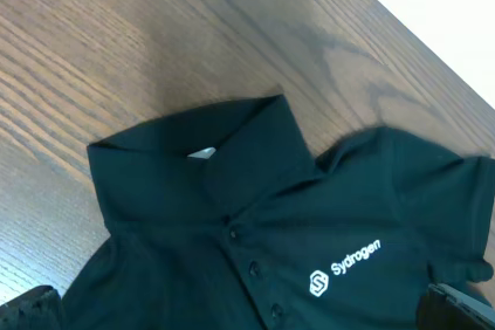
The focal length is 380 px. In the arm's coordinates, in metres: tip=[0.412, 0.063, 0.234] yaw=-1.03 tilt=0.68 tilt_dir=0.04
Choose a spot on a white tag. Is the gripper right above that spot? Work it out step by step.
White tag: at (204, 153)
Spot straight below the gripper: (136, 244)
Offset right in the image ≈ 0.057 m
Offset up in the image ≈ 0.081 m
Image right, in the arm's axes = (cos(yaw), sin(yaw)) = (cos(-1.03), sin(-1.03)) = (0.515, -0.857)
Image up, in the arm's axes = (-sin(yaw), cos(yaw)) = (0.857, 0.515)
Move = offset right · image right + offset up · image up = 0.057 · (0.515, -0.857) + 0.081 · (0.857, 0.515) = (0.099, -0.007) m
New position = tip + move = (0.412, 0.063) + (0.099, -0.007) = (0.511, 0.056) m
Distance to move = √(0.099² + (-0.007)²) = 0.099 m
Lined up (within 0.02 m)? 0.099 ≥ 0.02, so no
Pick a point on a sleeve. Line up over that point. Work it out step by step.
Sleeve: at (445, 181)
Spot straight below the gripper: (136, 244)
Offset right in the image ≈ 0.337 m
Offset up in the image ≈ 0.065 m
Image right, in the arm's axes = (cos(yaw), sin(yaw)) = (cos(-1.03), sin(-1.03)) = (0.515, -0.857)
Image up, in the arm's axes = (-sin(yaw), cos(yaw)) = (0.857, 0.515)
Move = offset right · image right + offset up · image up = 0.337 · (0.515, -0.857) + 0.065 · (0.857, 0.515) = (0.229, -0.255) m
New position = tip + move = (0.412, 0.063) + (0.229, -0.255) = (0.641, -0.192) m
Distance to move = √(0.229² + (-0.255)²) = 0.343 m
Lined up before moving (within 0.02 m)? 0.343 ≥ 0.02, so no
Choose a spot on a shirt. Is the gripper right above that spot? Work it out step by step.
Shirt: at (266, 265)
Spot straight below the gripper: (136, 244)
Offset right in the image ≈ 0.116 m
Offset up in the image ≈ -0.020 m
Image right, in the arm's axes = (cos(yaw), sin(yaw)) = (cos(-1.03), sin(-1.03)) = (0.515, -0.857)
Image up, in the arm's axes = (-sin(yaw), cos(yaw)) = (0.857, 0.515)
Move = offset right · image right + offset up · image up = 0.116 · (0.515, -0.857) + (-0.020) · (0.857, 0.515) = (0.043, -0.110) m
New position = tip + move = (0.412, 0.063) + (0.043, -0.110) = (0.455, -0.047) m
Distance to move = √(0.043² + (-0.110)²) = 0.118 m
Lined up (within 0.02 m)? 0.118 ≥ 0.02, so no
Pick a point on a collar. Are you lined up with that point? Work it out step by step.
Collar: at (159, 185)
Spot straight below the gripper: (136, 244)
Offset right in the image ≈ 0.017 m
Offset up in the image ≈ 0.050 m
Image right, in the arm's axes = (cos(yaw), sin(yaw)) = (cos(-1.03), sin(-1.03)) = (0.515, -0.857)
Image up, in the arm's axes = (-sin(yaw), cos(yaw)) = (0.857, 0.515)
Move = offset right · image right + offset up · image up = 0.017 · (0.515, -0.857) + 0.050 · (0.857, 0.515) = (0.052, 0.011) m
New position = tip + move = (0.412, 0.063) + (0.052, 0.011) = (0.464, 0.074) m
Distance to move = √(0.052² + 0.011²) = 0.053 m
Lined up (within 0.02 m)? 0.053 ≥ 0.02, so no
